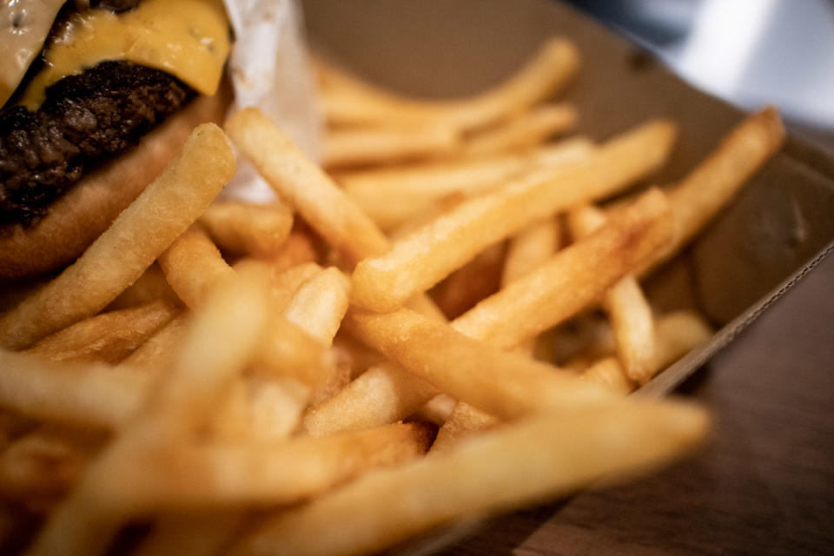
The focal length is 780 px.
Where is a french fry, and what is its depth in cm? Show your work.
Location: (509, 314)
Edge pixels: (311, 433), (665, 217)
Size in pixels = sqrt((665 - 311)^2 + (433 - 217)^2) = 415 px
True size: about 8.3 cm
Distance = focal length * true size / size in pixels = 780 * 8.3 / 415 = 15.6 cm
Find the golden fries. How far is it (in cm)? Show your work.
Location: (502, 218)
Edge pixels: (351, 294), (671, 132)
Size in pixels = sqrt((671 - 351)^2 + (294 - 132)^2) = 359 px
True size: about 7.5 cm
Distance = focal length * true size / size in pixels = 780 * 7.5 / 359 = 16.3 cm
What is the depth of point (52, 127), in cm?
15.7
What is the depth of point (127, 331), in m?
0.151
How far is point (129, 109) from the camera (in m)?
0.164
